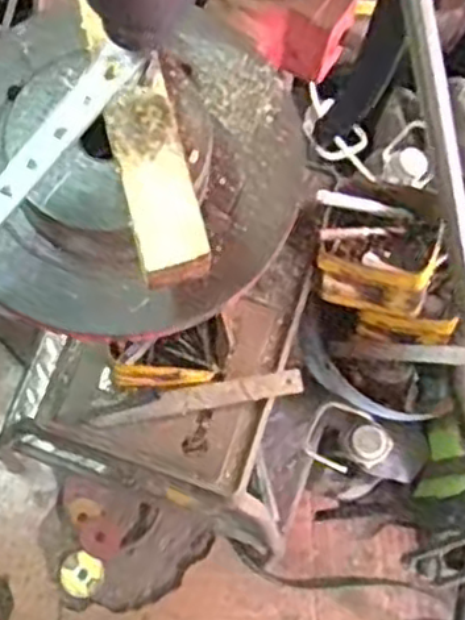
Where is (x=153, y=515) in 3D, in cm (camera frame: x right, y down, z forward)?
(-12.8, 32.9, 136.9)

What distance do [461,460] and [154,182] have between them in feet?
2.400

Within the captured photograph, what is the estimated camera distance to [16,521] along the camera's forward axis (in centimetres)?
133.4

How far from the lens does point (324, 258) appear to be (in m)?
0.971

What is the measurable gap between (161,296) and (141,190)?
0.092m

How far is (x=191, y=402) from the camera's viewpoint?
2.979ft

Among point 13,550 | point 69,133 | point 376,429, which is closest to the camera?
point 69,133

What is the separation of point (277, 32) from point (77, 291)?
241 millimetres

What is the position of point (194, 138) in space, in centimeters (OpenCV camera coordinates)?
(-2.4, -10.5, 53.2)

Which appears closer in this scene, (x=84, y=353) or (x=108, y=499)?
(x=84, y=353)

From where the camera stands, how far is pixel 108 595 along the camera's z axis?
1328 mm

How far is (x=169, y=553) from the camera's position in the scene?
135.0cm

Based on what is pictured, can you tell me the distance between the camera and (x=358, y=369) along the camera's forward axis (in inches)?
41.11

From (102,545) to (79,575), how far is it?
2.27 inches

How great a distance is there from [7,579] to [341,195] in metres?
0.799

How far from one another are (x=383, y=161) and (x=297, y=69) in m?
0.545

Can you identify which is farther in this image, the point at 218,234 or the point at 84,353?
the point at 84,353

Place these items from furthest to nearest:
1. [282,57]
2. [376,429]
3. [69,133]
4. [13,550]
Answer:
[13,550]
[376,429]
[282,57]
[69,133]

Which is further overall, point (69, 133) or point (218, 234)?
point (218, 234)

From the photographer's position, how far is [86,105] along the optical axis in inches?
17.70

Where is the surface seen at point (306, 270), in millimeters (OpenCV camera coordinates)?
(78, -43, 957)

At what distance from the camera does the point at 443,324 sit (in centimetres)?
102.5

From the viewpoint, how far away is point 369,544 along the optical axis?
138.1 centimetres
